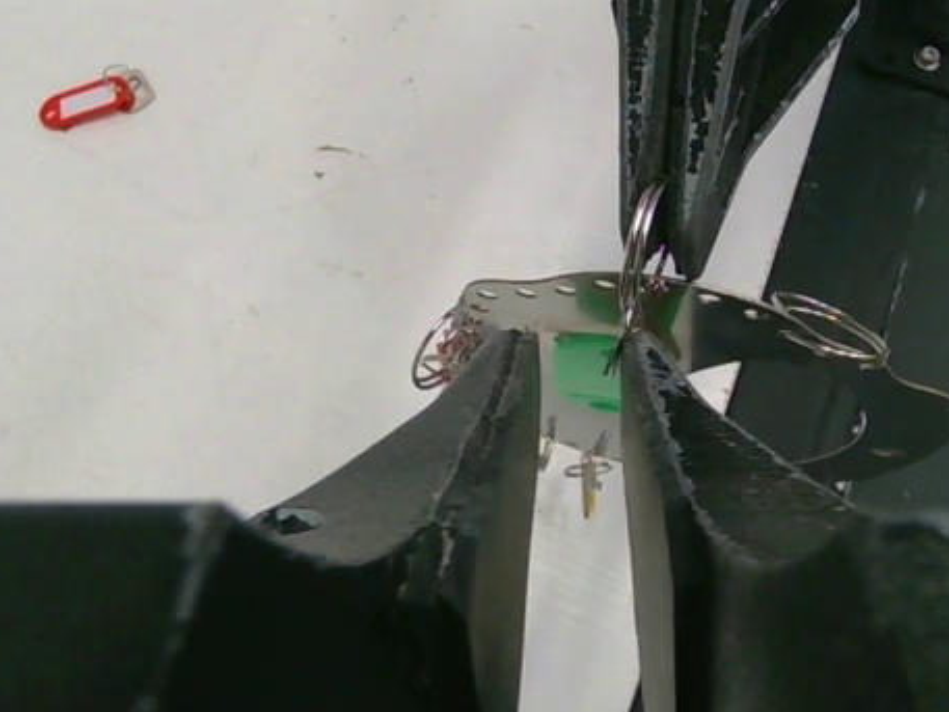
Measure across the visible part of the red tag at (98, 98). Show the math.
Actual size ≈ 4.9 cm
Endpoints: (41, 116), (132, 89)
Size in pixels = √((132 - 41)² + (116 - 89)²) = 95 px
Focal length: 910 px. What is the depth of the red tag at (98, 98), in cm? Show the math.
Distance = focal length · actual size / size in pixels = 910 · 4.9 / 95 = 46.9 cm
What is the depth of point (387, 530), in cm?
7.0
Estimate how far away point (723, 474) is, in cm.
8.6
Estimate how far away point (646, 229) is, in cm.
14.8
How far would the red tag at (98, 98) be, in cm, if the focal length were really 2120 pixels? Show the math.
Distance = focal length · actual size / size in pixels = 2120 · 4.9 / 95 = 109.3 cm
